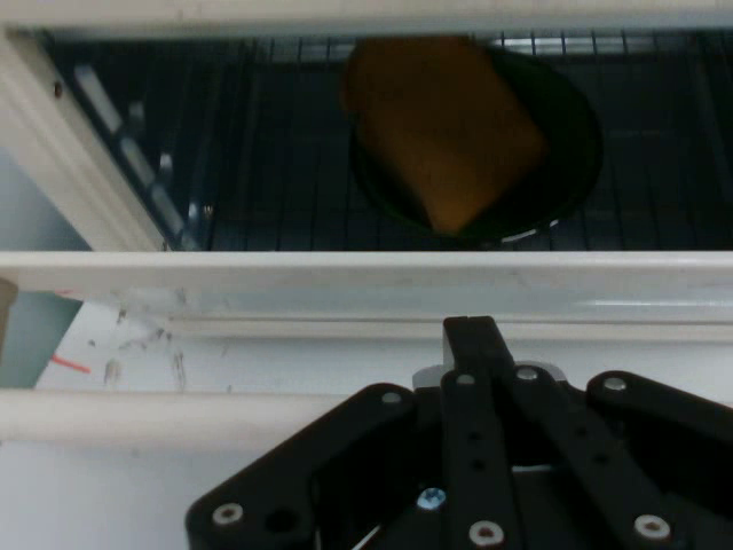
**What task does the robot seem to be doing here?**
Heating bread in a small oven

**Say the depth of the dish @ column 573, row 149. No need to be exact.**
Looks like 18 inches.

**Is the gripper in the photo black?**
Yes, the gripper is black.

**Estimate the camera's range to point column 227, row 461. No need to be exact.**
Point column 227, row 461 sits about 19 inches away.

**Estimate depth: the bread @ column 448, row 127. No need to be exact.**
It's roughly 18 inches from the lens.

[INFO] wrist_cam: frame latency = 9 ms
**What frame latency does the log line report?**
9 ms

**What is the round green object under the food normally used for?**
Holding or serving food

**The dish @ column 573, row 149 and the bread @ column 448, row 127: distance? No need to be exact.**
I'd say 3 inches.

